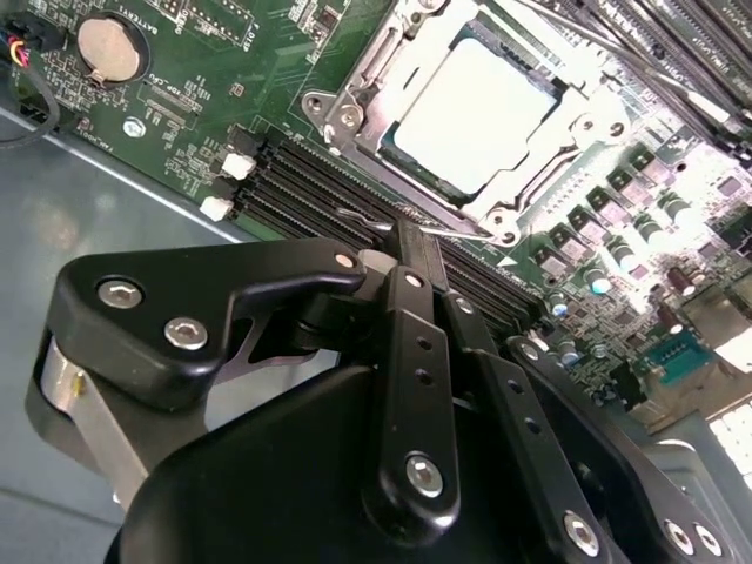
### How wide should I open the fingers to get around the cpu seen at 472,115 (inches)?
1.7 in.

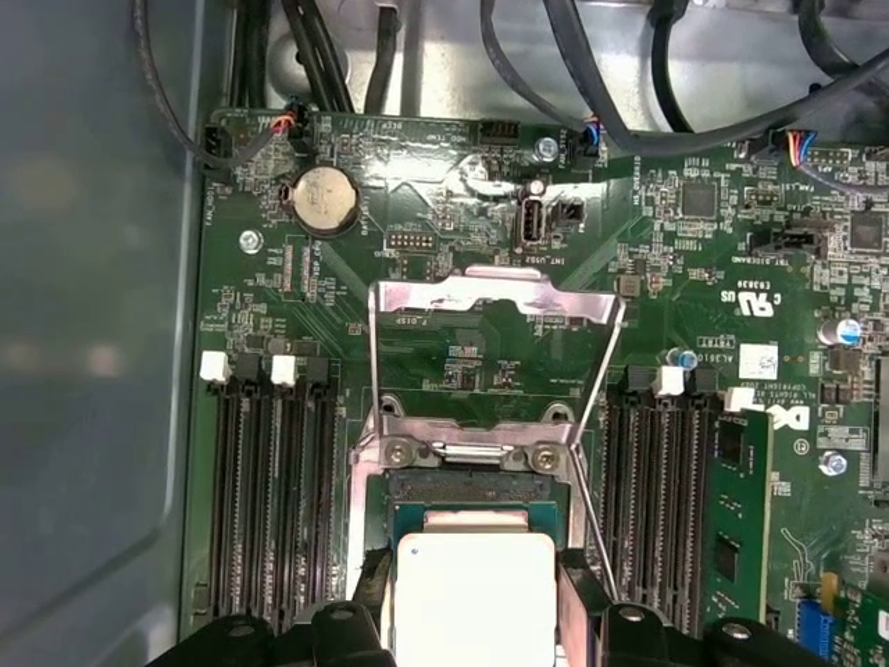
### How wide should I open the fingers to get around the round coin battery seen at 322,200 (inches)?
0.8 in.

